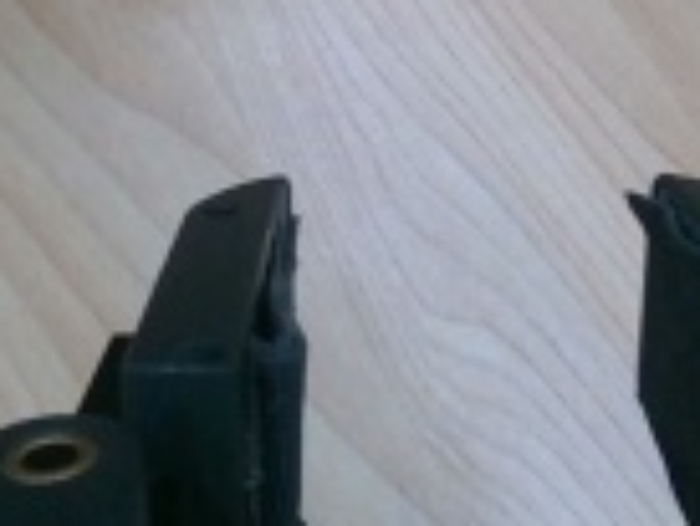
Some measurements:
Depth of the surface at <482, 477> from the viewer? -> approximately 221 millimeters
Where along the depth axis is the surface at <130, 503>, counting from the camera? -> approximately 66 millimeters
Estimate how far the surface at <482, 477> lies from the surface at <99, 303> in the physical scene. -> approximately 83 millimeters
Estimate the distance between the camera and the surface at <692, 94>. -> approximately 263 millimeters
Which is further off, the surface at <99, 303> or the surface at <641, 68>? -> the surface at <641, 68>
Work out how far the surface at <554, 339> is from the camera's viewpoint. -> approximately 234 millimeters
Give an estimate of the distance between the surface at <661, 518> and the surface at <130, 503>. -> approximately 180 millimeters
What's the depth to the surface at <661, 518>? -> approximately 225 millimeters
